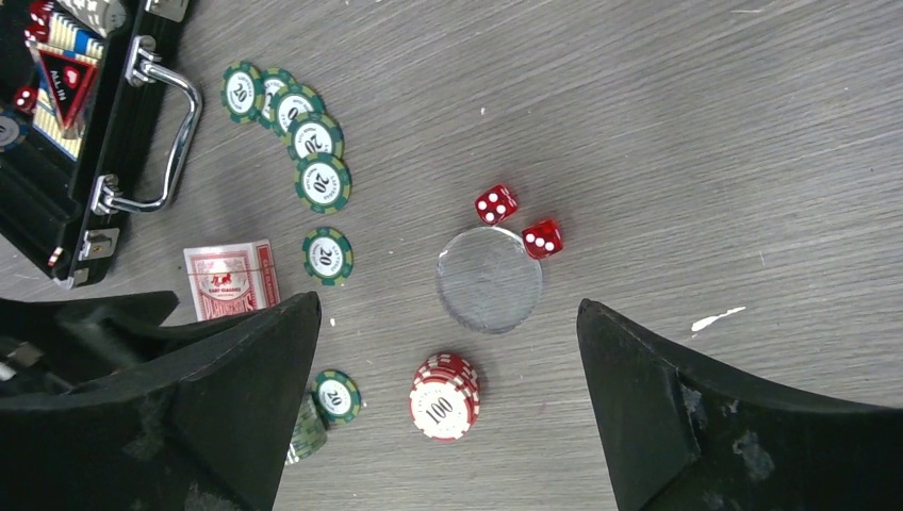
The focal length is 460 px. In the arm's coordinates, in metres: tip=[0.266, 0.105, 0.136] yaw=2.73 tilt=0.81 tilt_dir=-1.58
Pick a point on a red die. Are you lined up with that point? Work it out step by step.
Red die: pixel (496, 202)
Going straight down, the gripper lands at: (529, 257)
Offset right in the image ≈ -0.016 m
Offset up in the image ≈ 0.030 m
Image right, in the arm's axes = (cos(yaw), sin(yaw)) = (cos(2.73), sin(2.73)) = (-0.916, 0.400)
Image up, in the arm's axes = (-sin(yaw), cos(yaw)) = (-0.400, -0.916)
Move = offset right * image right + offset up * image up = -0.016 * (-0.916, 0.400) + 0.030 * (-0.400, -0.916) = (0.003, -0.034) m
Goal = tip + move = (0.266, 0.105) + (0.003, -0.034) = (0.269, 0.071) m
Length of the move = sqrt(0.003^2 + (-0.034)^2) = 0.034 m
Lined up (within 0.02 m)? 0.034 >= 0.02, so no
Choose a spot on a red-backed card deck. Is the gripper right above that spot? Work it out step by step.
Red-backed card deck: pixel (230, 268)
Going straight down, the gripper lands at: (529, 257)
Offset right in the image ≈ -0.207 m
Offset up in the image ≈ -0.019 m
Image right, in the arm's axes = (cos(yaw), sin(yaw)) = (cos(2.73), sin(2.73)) = (-0.916, 0.400)
Image up, in the arm's axes = (-sin(yaw), cos(yaw)) = (-0.400, -0.916)
Move = offset right * image right + offset up * image up = -0.207 * (-0.916, 0.400) + (-0.019) * (-0.400, -0.916) = (0.197, -0.065) m
Goal = tip + move = (0.266, 0.105) + (0.197, -0.065) = (0.463, 0.040) m
Length of the move = sqrt(0.197^2 + (-0.065)^2) = 0.207 m
Lined up (within 0.02 m)? 0.207 >= 0.02, so no
